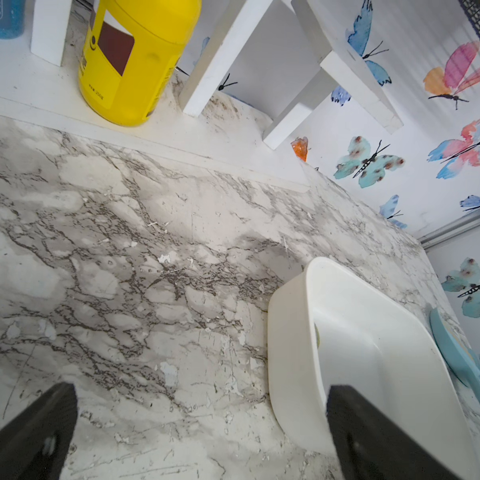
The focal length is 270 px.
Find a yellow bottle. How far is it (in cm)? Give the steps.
Position in the image: (140, 32)
Opposite edges: (84, 45), (175, 66)
Apparent size = √((175 - 84)² + (66 - 45)²) = 93 px
Actual size ≈ 7.3 cm
Depth = focal length × actual size / apparent size = 270 × 7.3 / 93 = 21.2 cm
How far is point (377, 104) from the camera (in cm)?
30.3
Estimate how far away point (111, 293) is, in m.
0.203
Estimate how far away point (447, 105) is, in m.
0.477
